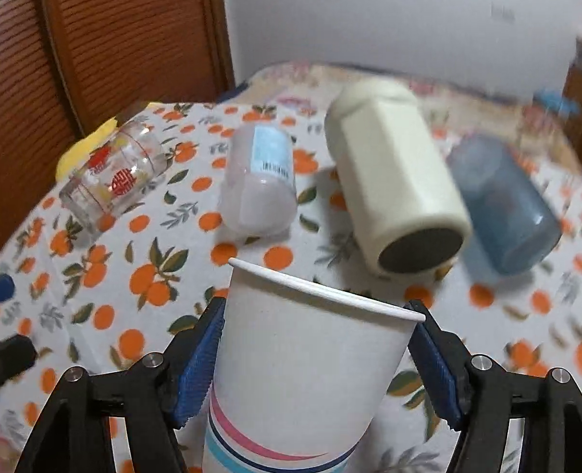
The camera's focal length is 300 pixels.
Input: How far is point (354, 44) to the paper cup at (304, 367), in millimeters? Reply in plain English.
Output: Straight line: 2148 mm.
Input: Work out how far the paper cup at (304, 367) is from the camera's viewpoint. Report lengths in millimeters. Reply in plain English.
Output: About 82 mm.
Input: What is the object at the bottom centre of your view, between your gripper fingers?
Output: It is a white paper cup with pink and blue stripes.
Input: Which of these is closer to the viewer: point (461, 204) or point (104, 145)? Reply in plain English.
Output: Point (461, 204).
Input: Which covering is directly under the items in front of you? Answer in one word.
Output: Tablecloth
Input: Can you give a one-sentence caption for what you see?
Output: A gripper holds a cup above a table where several other containers lie on a cloth printed with oranges and leaves.
